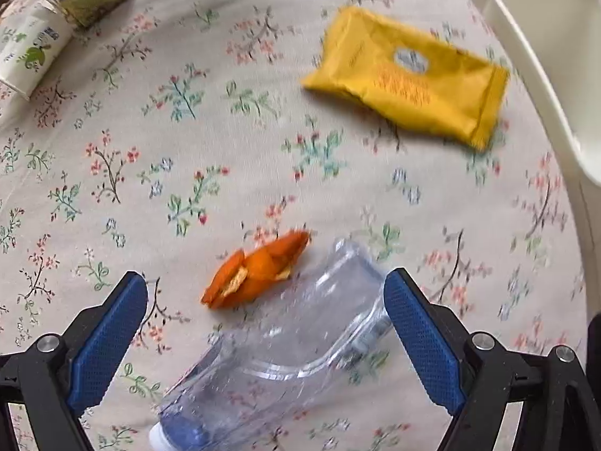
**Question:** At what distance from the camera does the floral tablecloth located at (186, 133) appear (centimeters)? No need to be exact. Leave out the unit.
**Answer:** 22

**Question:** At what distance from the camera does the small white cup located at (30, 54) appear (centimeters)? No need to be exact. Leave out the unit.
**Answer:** 22

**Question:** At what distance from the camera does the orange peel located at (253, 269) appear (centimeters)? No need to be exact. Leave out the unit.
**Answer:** 18

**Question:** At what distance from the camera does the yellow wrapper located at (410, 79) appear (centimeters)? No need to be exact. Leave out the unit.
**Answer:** 19

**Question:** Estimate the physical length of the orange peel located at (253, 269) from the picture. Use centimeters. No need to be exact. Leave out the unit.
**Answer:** 7

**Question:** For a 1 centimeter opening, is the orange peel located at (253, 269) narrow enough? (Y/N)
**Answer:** N.

